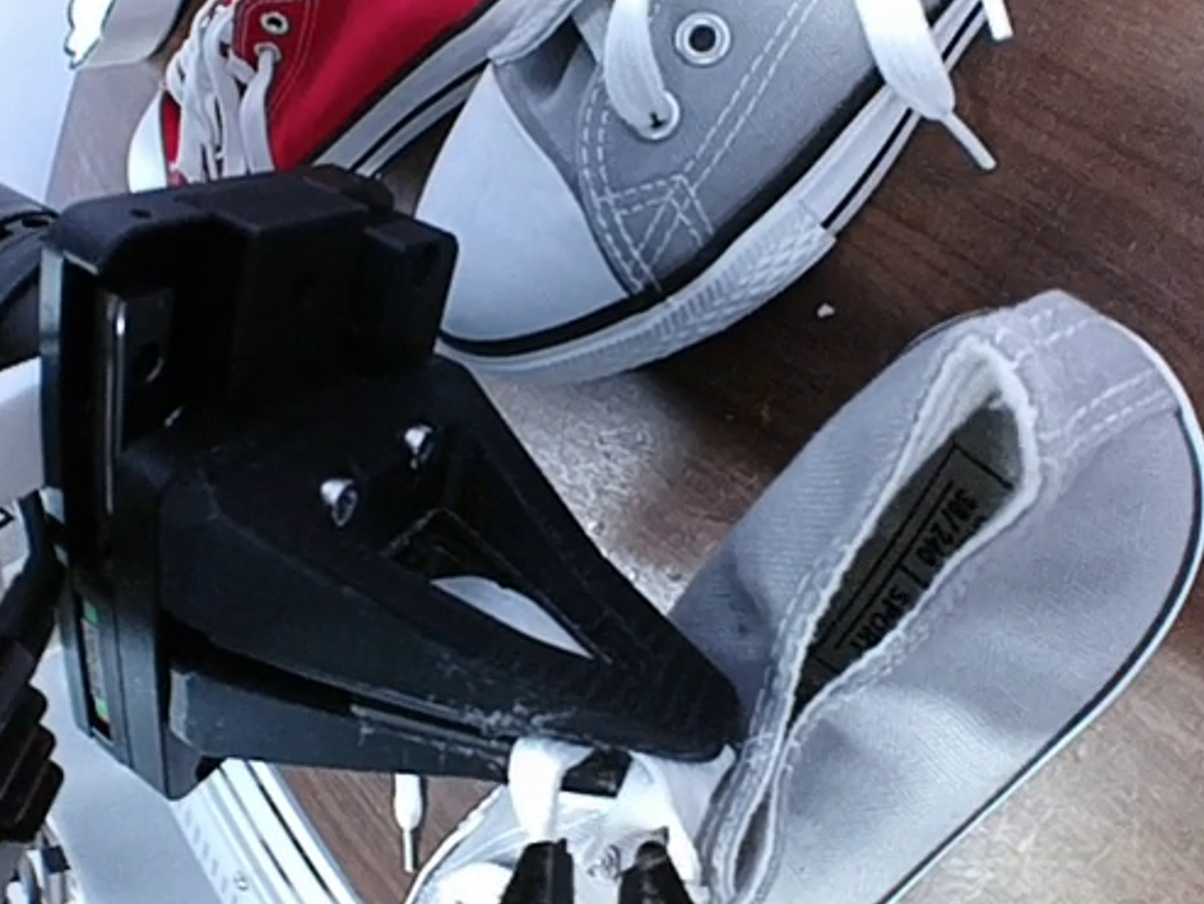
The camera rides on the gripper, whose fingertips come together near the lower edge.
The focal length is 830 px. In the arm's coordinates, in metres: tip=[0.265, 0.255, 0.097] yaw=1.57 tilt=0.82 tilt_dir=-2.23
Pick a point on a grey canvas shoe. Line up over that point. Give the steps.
Grey canvas shoe: pixel (1044, 553)
Going straight down, the gripper lands at: (752, 783)
Offset right in the picture ≈ 0.042 m
Offset up in the picture ≈ 0.036 m
Picture right, in the arm's axes = (cos(yaw), sin(yaw)) = (cos(1.57), sin(1.57)) = (0.001, 1.000)
Picture up, in the arm's axes = (-sin(yaw), cos(yaw)) = (-1.000, 0.001)
Move = offset right × picture right + offset up × picture up = 0.042 × (0.001, 1.000) + 0.036 × (-1.000, 0.001) = (-0.036, 0.042) m
Target = tip + move = (0.265, 0.255) + (-0.036, 0.042) = (0.229, 0.297) m
Distance to move = √((-0.036)² + 0.042²) = 0.055 m
Lined up to begin with (within 0.02 m)? 0.055 ≥ 0.02, so no
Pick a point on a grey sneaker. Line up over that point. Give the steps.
Grey sneaker: pixel (728, 64)
Going straight down, the gripper lands at: (752, 783)
Offset right in the picture ≈ -0.002 m
Offset up in the picture ≈ 0.118 m
Picture right, in the arm's axes = (cos(yaw), sin(yaw)) = (cos(1.57), sin(1.57)) = (0.001, 1.000)
Picture up, in the arm's axes = (-sin(yaw), cos(yaw)) = (-1.000, 0.001)
Move = offset right × picture right + offset up × picture up = -0.002 × (0.001, 1.000) + 0.118 × (-1.000, 0.001) = (-0.118, -0.002) m
Target = tip + move = (0.265, 0.255) + (-0.118, -0.002) = (0.147, 0.253) m
Distance to move = √((-0.118)² + (-0.002)²) = 0.118 m
Lined up to begin with (within 0.02 m)? 0.118 ≥ 0.02, so no
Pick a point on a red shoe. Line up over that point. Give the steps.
Red shoe: pixel (355, 28)
Going straight down, the gripper lands at: (752, 783)
Offset right in the picture ≈ -0.118 m
Offset up in the picture ≈ 0.174 m
Picture right, in the arm's axes = (cos(yaw), sin(yaw)) = (cos(1.57), sin(1.57)) = (0.001, 1.000)
Picture up, in the arm's axes = (-sin(yaw), cos(yaw)) = (-1.000, 0.001)
Move = offset right × picture right + offset up × picture up = -0.118 × (0.001, 1.000) + 0.174 × (-1.000, 0.001) = (-0.174, -0.118) m
Target = tip + move = (0.265, 0.255) + (-0.174, -0.118) = (0.091, 0.137) m
Distance to move = √((-0.174)² + (-0.118)²) = 0.210 m
Lined up to begin with (within 0.02 m)? 0.210 ≥ 0.02, so no
